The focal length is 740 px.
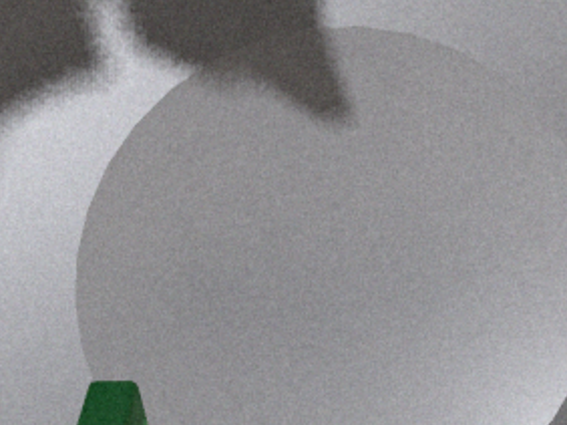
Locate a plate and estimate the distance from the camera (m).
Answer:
(324, 216), 0.168 m

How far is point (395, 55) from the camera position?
0.532ft

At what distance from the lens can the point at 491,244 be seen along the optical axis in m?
0.171

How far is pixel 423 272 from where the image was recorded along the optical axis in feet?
0.563

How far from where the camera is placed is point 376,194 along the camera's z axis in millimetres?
168

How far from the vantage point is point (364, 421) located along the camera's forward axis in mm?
178
